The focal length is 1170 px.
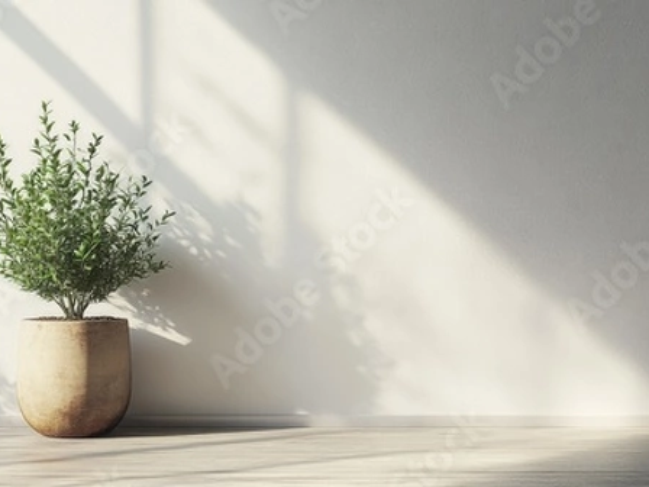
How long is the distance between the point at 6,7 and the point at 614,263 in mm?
2107

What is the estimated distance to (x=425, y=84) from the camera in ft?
12.2

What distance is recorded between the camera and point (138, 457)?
3.22 m

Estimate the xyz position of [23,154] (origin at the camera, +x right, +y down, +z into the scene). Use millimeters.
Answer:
(-961, -285, 3760)

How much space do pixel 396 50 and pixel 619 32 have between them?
2.32 feet

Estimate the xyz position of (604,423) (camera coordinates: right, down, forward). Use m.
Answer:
(0.89, 0.57, 3.71)

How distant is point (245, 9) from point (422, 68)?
0.60m

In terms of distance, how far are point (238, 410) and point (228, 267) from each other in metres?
0.46

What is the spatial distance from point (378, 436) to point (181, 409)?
661 millimetres

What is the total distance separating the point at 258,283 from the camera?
12.3 ft

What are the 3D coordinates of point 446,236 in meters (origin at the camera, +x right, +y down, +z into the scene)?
(0.39, -0.02, 3.74)

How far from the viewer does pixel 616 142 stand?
12.2 feet

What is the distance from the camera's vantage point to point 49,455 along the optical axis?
324 centimetres

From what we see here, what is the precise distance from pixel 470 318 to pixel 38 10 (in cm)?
170

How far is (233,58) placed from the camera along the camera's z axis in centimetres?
375

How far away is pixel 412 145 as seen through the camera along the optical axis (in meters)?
3.74

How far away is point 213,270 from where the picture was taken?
377cm

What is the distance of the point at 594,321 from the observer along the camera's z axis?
3.72 metres
